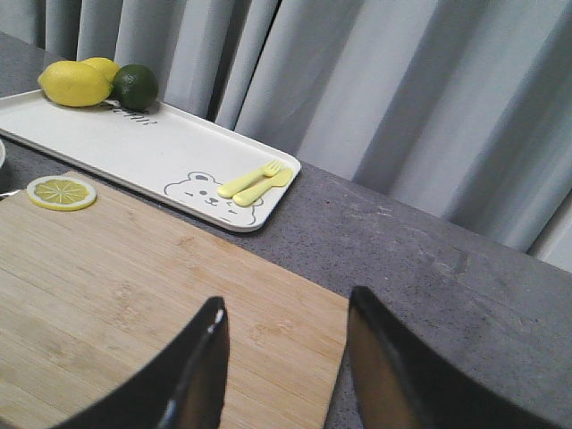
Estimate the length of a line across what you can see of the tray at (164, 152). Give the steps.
True span ≈ 36.8 cm
Edge pixels: (19, 94), (279, 200)
Span in pixels = √((279 - 19)² + (200 - 94)²) = 281 px
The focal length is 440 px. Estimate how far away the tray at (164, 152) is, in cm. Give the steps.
Depth = focal length × true span / span in pixels = 440 × 36.8 / 281 = 57.6 cm
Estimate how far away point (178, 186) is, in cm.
53.3
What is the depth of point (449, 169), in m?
0.708
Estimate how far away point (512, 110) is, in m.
0.640
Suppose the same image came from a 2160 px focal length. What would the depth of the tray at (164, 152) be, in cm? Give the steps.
Depth = focal length × true span / span in pixels = 2160 × 36.8 / 281 = 282.9 cm
